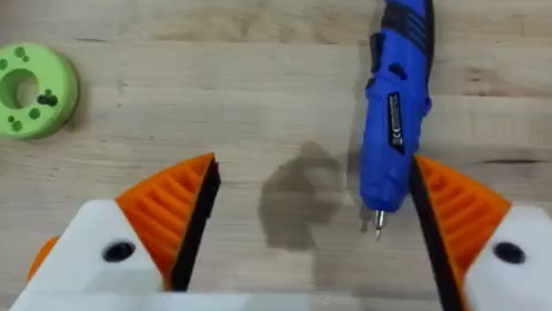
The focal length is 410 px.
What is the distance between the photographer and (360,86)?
36.8 cm

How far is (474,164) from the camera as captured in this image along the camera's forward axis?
0.35m

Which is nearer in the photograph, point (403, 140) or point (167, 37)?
point (403, 140)

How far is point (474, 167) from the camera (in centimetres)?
35.2

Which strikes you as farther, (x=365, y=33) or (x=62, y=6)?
(x=62, y=6)

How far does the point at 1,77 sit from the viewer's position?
0.39 metres

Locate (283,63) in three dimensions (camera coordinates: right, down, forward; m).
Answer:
(0.008, -0.086, 0.378)

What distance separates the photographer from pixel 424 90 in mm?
329

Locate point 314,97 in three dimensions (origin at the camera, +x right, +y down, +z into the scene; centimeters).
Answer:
(3.6, -5.4, 37.3)

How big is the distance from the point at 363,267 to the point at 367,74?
17.3 centimetres

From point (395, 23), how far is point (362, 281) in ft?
0.74

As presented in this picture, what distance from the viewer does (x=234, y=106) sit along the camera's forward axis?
381 millimetres

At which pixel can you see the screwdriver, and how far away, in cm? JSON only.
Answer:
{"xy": [397, 109], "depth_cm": 32.1}

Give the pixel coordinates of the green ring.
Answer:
[27, 91]

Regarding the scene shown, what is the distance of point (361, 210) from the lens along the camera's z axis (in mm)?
361

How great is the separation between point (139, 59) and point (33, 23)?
11.4 cm

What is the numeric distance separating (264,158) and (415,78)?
15.0cm

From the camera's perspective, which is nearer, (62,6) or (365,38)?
(365,38)

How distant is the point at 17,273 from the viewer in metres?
0.40
